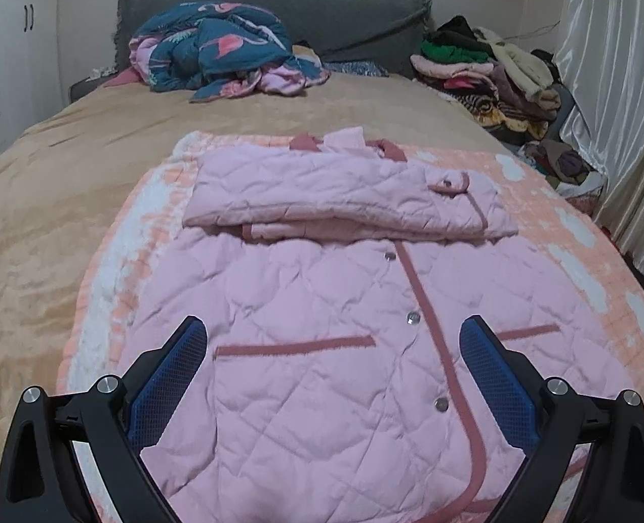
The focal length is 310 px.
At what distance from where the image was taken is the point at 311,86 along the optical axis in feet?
3.962

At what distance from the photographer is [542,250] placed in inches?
18.29

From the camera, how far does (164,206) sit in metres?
0.461

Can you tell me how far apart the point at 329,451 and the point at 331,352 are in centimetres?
8.8

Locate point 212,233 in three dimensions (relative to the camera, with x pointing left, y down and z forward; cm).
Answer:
(13.7, -3.3, 37.2)

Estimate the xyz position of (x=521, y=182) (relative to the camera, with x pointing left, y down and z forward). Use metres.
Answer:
(-0.531, -0.201, 0.686)

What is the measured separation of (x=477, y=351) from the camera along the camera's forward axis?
0.096 m

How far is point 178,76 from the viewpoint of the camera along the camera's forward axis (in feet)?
3.698

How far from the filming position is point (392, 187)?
16.48 inches

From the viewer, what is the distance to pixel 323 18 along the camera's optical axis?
5.041ft

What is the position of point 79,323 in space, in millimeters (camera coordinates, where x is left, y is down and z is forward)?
(278, 78, 273)

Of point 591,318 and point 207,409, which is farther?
point 591,318

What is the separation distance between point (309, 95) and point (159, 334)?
3.591 ft

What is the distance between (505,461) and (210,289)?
0.330m

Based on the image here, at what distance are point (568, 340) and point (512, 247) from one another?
0.181 m

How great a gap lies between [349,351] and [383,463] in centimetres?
10.3

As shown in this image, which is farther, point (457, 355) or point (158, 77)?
point (158, 77)

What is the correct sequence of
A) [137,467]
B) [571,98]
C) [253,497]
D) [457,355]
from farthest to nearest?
1. [571,98]
2. [457,355]
3. [253,497]
4. [137,467]

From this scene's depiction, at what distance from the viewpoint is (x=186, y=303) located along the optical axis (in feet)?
0.942

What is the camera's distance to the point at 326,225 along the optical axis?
0.387 m

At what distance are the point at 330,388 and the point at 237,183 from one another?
29.3 centimetres

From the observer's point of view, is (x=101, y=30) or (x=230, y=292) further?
(x=101, y=30)

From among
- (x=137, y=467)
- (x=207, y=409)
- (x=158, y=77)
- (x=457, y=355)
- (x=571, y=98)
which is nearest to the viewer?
(x=137, y=467)
